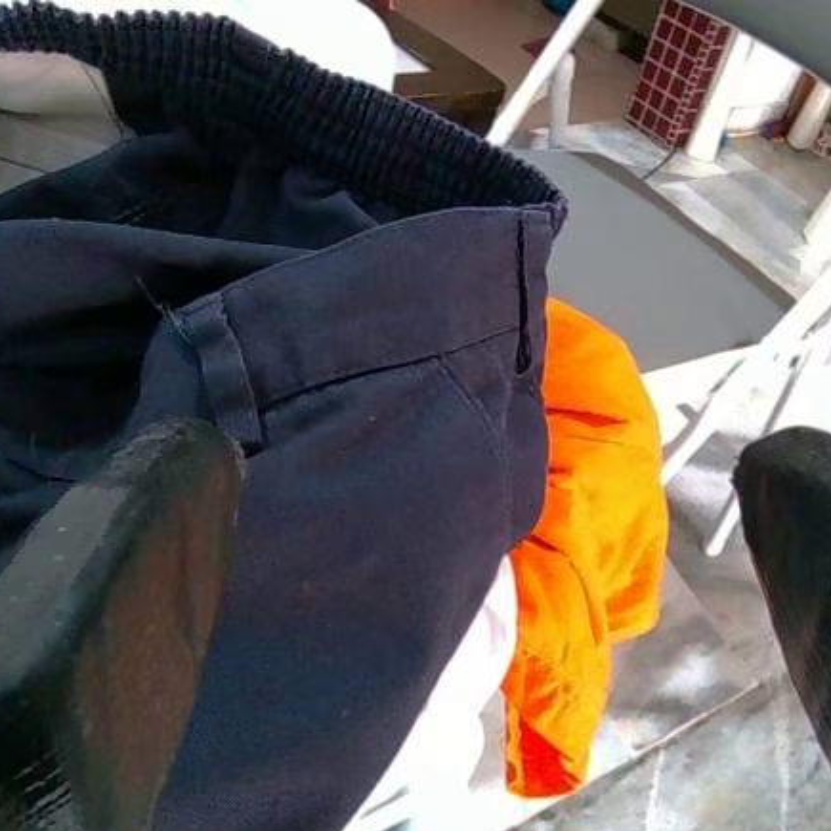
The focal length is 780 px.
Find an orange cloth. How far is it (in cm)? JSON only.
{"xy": [589, 568], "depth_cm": 25.0}
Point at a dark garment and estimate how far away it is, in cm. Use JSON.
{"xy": [300, 266], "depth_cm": 18.3}
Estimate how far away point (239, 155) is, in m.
0.24
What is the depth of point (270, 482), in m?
0.17
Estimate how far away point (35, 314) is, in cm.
18.5
